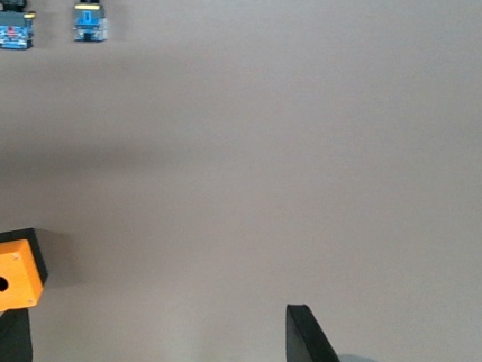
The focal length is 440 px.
Prompt: Along the gripper's pointing direction, how far is the fingertip plane from the orange box at (2, 277)?
[A] 34.7 centimetres [B] 67.2 centimetres
Response: A

Prompt: Which way must you shift to be aligned with the orange box at (2, 277): left or right?
[A] right [B] left
Response: B

